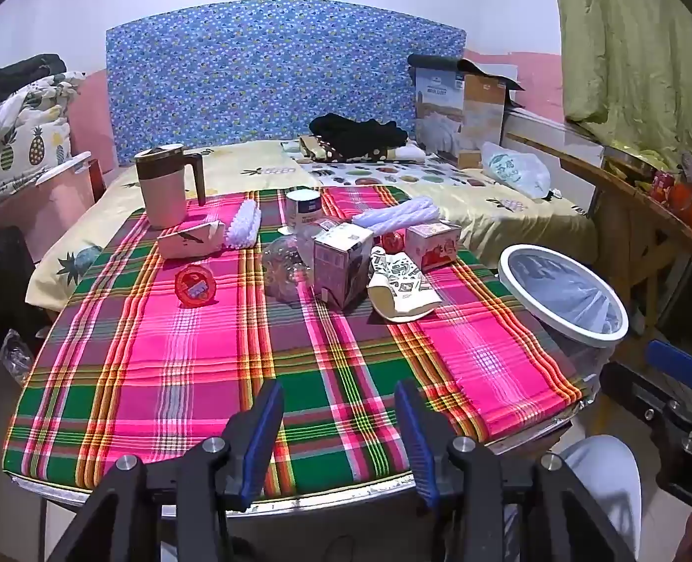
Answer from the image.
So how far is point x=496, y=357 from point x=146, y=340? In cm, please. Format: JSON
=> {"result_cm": 33.4}
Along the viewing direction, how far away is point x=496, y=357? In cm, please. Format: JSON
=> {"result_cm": 25.7}
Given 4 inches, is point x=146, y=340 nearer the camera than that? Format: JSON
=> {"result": false}
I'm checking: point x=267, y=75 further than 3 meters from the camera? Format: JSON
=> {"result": false}
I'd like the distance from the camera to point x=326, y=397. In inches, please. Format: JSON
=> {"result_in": 8.4}
